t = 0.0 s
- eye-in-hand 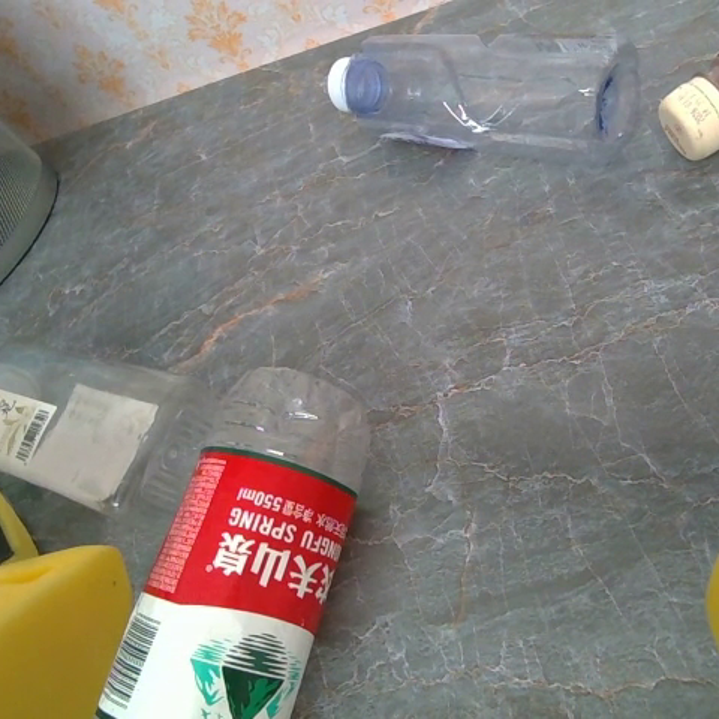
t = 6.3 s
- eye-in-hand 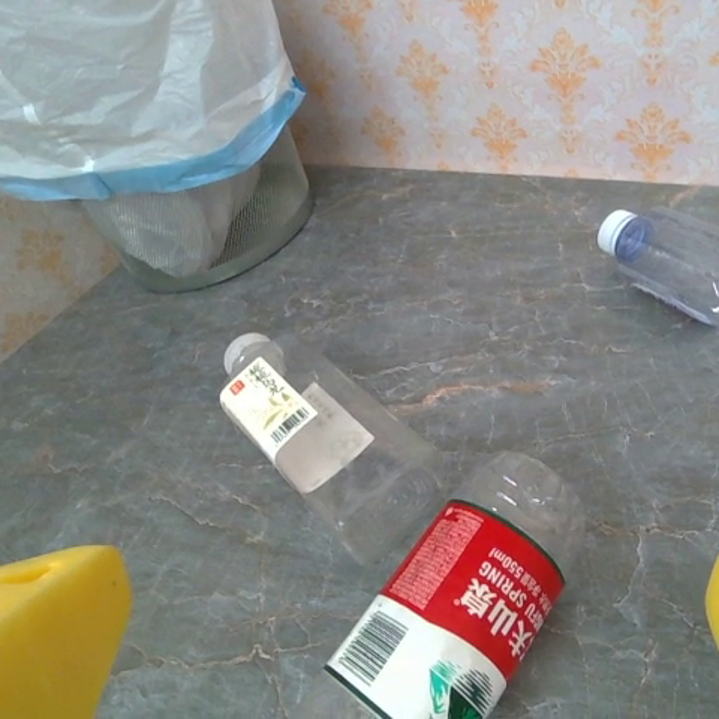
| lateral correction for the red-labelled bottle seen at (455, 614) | right |
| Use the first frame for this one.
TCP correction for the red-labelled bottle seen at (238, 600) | left by 5.8 centimeters; down by 8.2 centimeters |
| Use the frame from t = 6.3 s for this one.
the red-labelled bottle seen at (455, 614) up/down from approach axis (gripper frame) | down by 12.3 centimeters |
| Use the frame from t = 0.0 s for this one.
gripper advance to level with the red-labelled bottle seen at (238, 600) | 6.6 centimeters |
